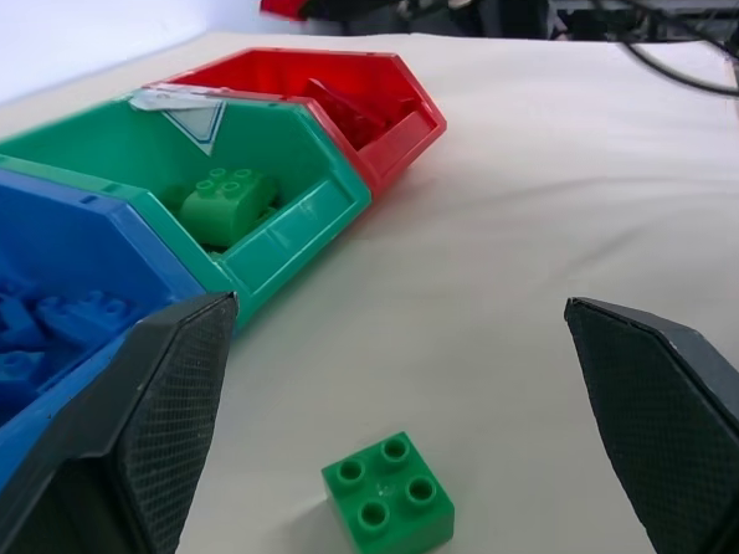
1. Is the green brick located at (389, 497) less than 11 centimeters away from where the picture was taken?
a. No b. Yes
a
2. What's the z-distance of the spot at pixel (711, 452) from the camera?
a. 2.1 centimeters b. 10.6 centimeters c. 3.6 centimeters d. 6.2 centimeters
d
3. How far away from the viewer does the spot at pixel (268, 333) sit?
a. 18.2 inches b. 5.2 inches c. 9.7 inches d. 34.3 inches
c
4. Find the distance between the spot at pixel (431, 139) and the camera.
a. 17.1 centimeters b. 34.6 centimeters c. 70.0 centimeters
b
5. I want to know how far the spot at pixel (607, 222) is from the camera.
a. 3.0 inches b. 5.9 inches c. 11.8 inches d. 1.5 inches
c
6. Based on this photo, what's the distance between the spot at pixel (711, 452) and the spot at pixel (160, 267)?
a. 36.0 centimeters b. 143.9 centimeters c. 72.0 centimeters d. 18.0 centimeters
d
